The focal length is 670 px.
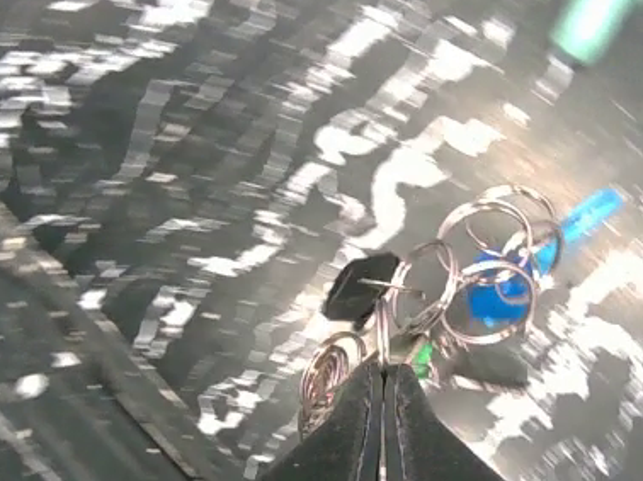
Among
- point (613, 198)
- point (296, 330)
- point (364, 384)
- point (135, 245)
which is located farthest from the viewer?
point (135, 245)

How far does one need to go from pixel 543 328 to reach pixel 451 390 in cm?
6.2

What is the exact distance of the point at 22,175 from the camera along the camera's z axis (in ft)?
1.425

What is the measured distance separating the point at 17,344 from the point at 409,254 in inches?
10.10

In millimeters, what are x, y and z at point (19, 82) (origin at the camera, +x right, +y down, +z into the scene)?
(-183, -96, 435)

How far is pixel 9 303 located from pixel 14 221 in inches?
2.05

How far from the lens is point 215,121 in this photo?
0.403 m

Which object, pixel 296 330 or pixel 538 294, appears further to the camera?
pixel 296 330

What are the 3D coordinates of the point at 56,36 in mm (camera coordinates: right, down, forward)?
(-158, -122, 428)

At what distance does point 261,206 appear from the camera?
396 mm

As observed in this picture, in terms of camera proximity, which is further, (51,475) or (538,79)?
(51,475)

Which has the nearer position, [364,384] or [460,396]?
[364,384]

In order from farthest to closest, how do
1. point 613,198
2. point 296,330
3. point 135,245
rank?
point 135,245 > point 296,330 > point 613,198

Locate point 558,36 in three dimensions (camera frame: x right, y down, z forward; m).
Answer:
(0.128, -0.110, 0.355)

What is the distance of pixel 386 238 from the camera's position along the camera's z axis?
0.378 meters

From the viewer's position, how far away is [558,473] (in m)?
0.353

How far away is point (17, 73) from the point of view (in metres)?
0.435

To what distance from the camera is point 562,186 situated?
0.354 m

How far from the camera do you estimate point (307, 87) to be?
390mm

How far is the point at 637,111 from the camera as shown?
0.345m

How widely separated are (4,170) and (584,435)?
0.382m

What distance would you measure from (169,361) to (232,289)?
60 millimetres

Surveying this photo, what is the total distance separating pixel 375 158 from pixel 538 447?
18.7cm
